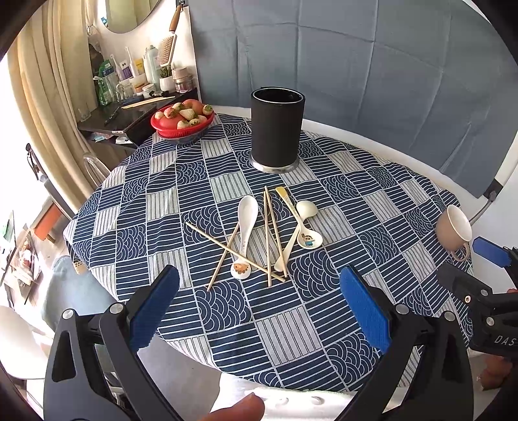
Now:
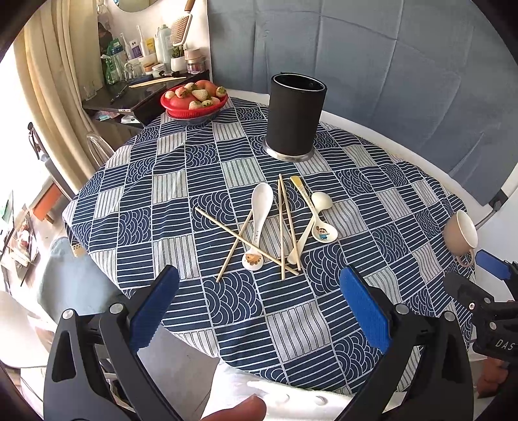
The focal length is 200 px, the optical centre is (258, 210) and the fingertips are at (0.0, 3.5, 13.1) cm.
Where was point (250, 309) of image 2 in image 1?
[240, 315]
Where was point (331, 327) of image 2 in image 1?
[320, 332]
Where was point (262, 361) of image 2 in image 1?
[254, 366]
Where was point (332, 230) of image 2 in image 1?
[317, 237]
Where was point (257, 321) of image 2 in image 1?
[247, 327]
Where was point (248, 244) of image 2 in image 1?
[236, 254]
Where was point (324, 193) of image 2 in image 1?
[309, 201]
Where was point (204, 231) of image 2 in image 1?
[195, 244]
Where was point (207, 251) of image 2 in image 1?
[197, 262]
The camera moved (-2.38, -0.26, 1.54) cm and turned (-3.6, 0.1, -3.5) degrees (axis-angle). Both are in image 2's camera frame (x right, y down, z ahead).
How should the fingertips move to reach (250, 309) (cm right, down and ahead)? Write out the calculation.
Match in image 1: (240, 315)
Lens distortion: too large to triangulate
Depth ≈ 24.4 cm
Right of the camera ≈ -1.0 cm
Down from the camera ≈ 13.1 cm
Offset = (right, down, depth) − fingertips = (-1.0, 13.1, 24.4) − (0.0, 3.5, 13.1) = (-1.0, 9.6, 11.3) cm
Between the fingers? no
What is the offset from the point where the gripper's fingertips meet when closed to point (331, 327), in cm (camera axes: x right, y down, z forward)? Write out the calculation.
Match in image 1: (320, 332)
Lens distortion: too large to triangulate
Depth ≈ 23.1 cm
Right of the camera ≈ 10.1 cm
Down from the camera ≈ 16.4 cm
Offset = (right, down, depth) − fingertips = (10.1, 16.4, 23.1) − (0.0, 3.5, 13.1) = (10.1, 12.9, 10.0) cm
Between the fingers? no
